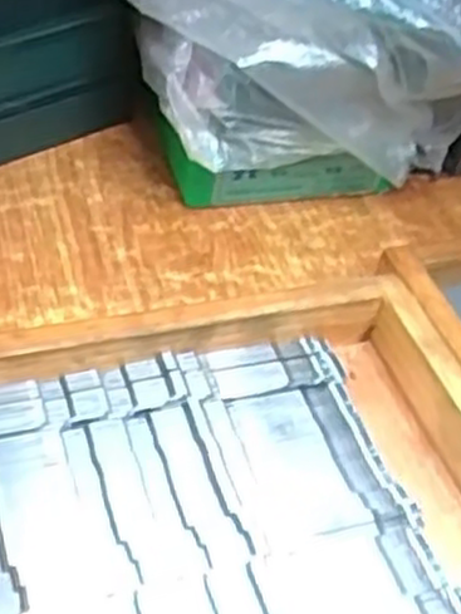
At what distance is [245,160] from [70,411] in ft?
0.465

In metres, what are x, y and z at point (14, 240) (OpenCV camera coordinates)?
(-0.098, -0.030, 0.410)

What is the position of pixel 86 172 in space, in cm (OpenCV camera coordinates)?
(-7.2, -6.7, 45.1)

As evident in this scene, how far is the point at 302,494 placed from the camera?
33.1 cm

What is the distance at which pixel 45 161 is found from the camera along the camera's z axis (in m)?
0.452

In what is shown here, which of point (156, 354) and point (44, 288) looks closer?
point (156, 354)

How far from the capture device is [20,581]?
11.45 inches

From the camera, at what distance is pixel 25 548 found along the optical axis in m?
0.297

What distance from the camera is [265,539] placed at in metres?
0.315

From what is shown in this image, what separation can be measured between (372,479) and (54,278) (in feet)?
0.519

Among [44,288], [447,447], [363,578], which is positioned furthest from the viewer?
[44,288]

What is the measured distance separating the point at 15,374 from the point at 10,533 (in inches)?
2.32

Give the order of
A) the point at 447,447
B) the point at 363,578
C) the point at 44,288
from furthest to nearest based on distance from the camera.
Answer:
the point at 44,288 → the point at 447,447 → the point at 363,578

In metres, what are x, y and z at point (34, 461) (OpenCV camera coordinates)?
(-0.068, 0.053, 0.321)

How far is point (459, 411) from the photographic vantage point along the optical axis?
0.348 metres

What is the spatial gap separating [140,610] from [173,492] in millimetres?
43

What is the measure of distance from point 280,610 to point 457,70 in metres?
0.218

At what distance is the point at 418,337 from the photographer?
36.7 cm

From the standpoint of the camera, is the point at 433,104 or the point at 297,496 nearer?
the point at 297,496

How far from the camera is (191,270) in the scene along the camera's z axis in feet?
1.357

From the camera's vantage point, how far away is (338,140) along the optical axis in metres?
0.414

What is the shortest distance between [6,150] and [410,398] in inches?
8.70
